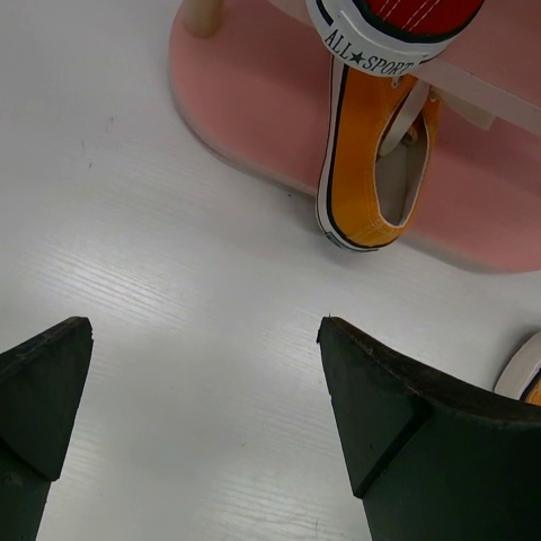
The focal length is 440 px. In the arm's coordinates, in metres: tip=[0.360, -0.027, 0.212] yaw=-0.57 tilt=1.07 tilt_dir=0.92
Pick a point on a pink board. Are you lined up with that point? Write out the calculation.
Pink board: pixel (253, 83)
Going straight down, the gripper lands at: (174, 341)
Error right in the image: about 0.057 m
Error up in the image: about 0.199 m
Image right, in the arm's axes = (cos(yaw), sin(yaw)) = (cos(-0.57), sin(-0.57)) = (0.842, -0.540)
Image up, in the arm's axes = (-sin(yaw), cos(yaw)) = (0.540, 0.842)
Move = error right * image right + error up * image up = 0.057 * (0.842, -0.540) + 0.199 * (0.540, 0.842) = (0.155, 0.137) m
Goal = tip + move = (0.360, -0.027) + (0.155, 0.137) = (0.515, 0.110) m
Distance to move = sqrt(0.155^2 + 0.137^2) = 0.207 m
Lined up (within 0.02 m)? 0.207 >= 0.02, so no
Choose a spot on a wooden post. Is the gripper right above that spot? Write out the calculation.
Wooden post: pixel (204, 19)
Going straight down, the gripper lands at: (174, 341)
Error right in the image: about 0.015 m
Error up in the image: about 0.234 m
Image right, in the arm's axes = (cos(yaw), sin(yaw)) = (cos(-0.57), sin(-0.57)) = (0.842, -0.540)
Image up, in the arm's axes = (-sin(yaw), cos(yaw)) = (0.540, 0.842)
Move = error right * image right + error up * image up = 0.015 * (0.842, -0.540) + 0.234 * (0.540, 0.842) = (0.139, 0.189) m
Goal = tip + move = (0.360, -0.027) + (0.139, 0.189) = (0.499, 0.162) m
Distance to move = sqrt(0.139^2 + 0.189^2) = 0.235 m
Lined up (within 0.02 m)? 0.235 >= 0.02, so no
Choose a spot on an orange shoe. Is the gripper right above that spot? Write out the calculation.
Orange shoe: pixel (540, 377)
Going straight down, the gripper lands at: (174, 341)
Error right in the image: about 0.291 m
Error up in the image: about -0.030 m
Image right, in the arm's axes = (cos(yaw), sin(yaw)) = (cos(-0.57), sin(-0.57)) = (0.842, -0.540)
Image up, in the arm's axes = (-sin(yaw), cos(yaw)) = (0.540, 0.842)
Move = error right * image right + error up * image up = 0.291 * (0.842, -0.540) + (-0.030) * (0.540, 0.842) = (0.229, -0.182) m
Goal = tip + move = (0.360, -0.027) + (0.229, -0.182) = (0.589, -0.209) m
Distance to move = sqrt(0.229^2 + (-0.182)^2) = 0.293 m
Lined up (within 0.02 m)? 0.293 >= 0.02, so no
